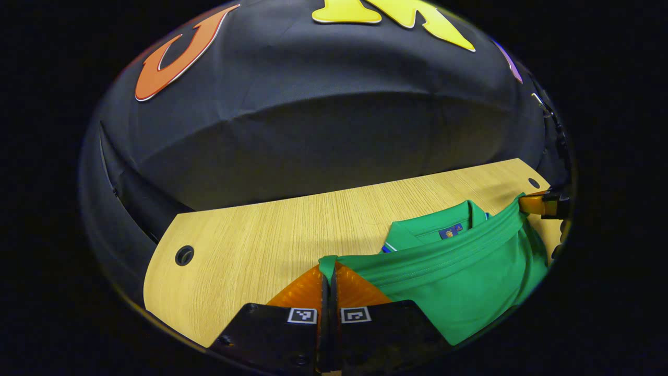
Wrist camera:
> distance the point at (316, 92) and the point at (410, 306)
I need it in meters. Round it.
About 0.26 meters.
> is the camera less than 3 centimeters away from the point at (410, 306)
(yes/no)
No.
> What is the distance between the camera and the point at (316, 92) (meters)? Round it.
Estimated at 0.19 meters.
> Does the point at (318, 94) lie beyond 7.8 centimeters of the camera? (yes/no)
Yes.
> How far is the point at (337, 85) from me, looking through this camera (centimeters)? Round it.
18 centimeters.
